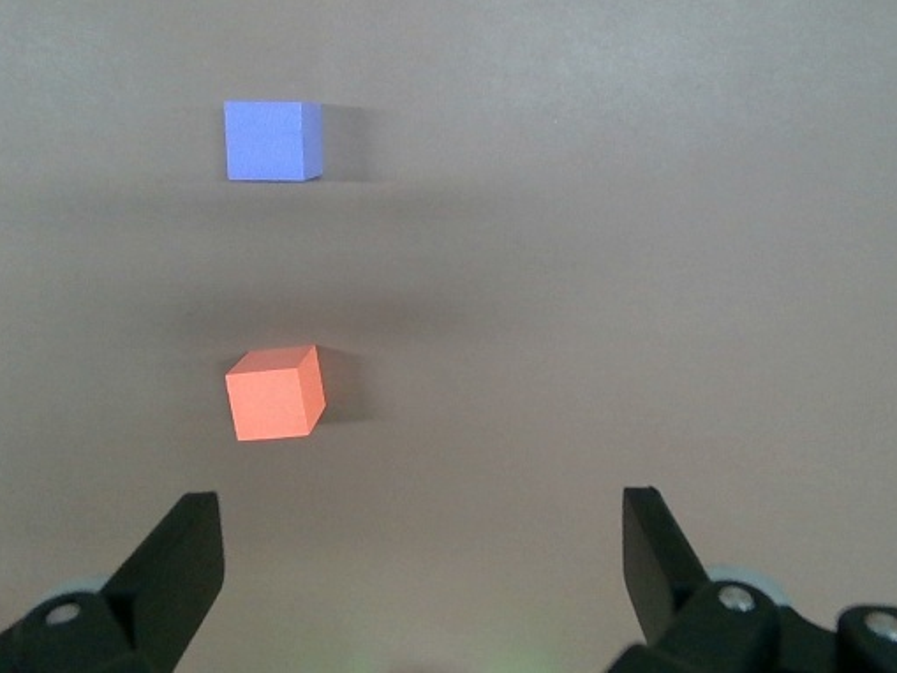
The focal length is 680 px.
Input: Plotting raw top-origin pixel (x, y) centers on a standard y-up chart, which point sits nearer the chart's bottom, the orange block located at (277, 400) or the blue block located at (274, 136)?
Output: The blue block.
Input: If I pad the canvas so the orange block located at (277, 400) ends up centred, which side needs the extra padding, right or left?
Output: Left.
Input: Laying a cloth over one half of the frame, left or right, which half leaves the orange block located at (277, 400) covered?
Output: Left.
